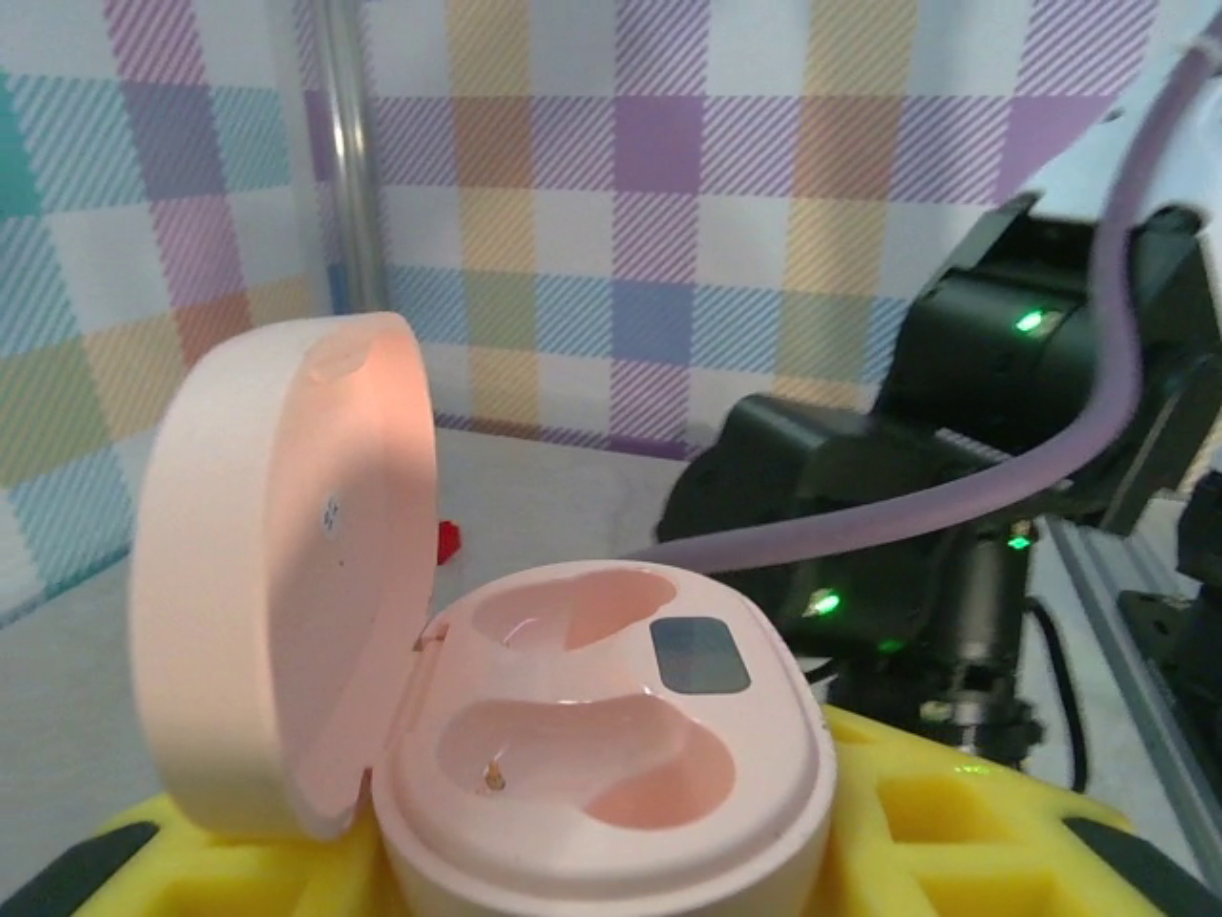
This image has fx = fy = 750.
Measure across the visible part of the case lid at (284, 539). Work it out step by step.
Real span: about 4.1 cm
Endpoints: (268, 836), (297, 321)
Span in the image = sqrt((297 - 268)^2 + (836 - 321)^2) = 516 px
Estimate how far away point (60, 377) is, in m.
0.549
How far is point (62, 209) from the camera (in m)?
0.536
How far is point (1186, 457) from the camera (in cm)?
20.0
